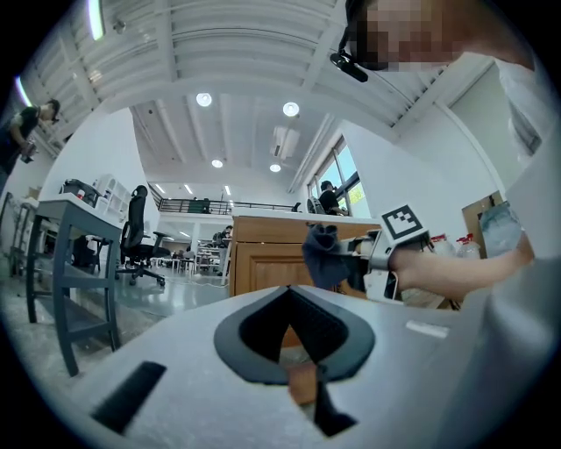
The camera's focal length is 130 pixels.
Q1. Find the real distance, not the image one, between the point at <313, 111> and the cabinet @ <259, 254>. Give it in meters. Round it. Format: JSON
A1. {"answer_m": 5.7}

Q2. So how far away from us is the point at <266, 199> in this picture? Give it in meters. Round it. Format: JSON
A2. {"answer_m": 7.4}

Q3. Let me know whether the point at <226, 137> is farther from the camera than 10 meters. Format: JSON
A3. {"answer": false}

